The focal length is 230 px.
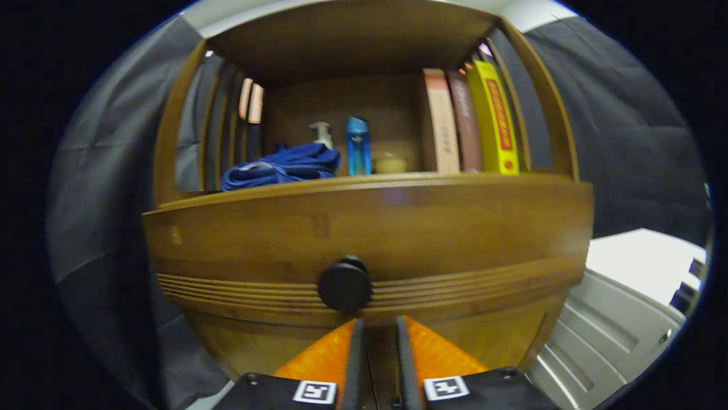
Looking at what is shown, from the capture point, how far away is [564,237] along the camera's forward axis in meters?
0.201

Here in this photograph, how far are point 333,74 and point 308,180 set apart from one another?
44.6cm

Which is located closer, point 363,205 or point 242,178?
point 363,205

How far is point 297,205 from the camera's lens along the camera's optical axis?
20.8 centimetres

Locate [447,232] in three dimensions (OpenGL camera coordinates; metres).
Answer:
(0.079, -0.029, -0.205)

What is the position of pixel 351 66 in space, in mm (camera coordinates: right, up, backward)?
(-41, 445, -525)

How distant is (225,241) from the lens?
214 millimetres

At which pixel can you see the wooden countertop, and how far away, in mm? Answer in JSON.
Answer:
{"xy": [381, 180], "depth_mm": 209}

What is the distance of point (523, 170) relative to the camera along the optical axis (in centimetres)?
32.0

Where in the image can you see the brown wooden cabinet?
(480,352)

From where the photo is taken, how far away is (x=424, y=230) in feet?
0.674

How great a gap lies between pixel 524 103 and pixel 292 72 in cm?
57.5

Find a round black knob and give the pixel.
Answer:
[345,284]

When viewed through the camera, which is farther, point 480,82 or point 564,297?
point 480,82

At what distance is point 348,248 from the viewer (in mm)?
207

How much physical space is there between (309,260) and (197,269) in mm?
160

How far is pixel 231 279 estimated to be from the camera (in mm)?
214

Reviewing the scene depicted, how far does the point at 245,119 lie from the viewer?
48.1cm

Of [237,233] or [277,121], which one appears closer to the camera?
[237,233]

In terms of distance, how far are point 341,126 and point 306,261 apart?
0.485m
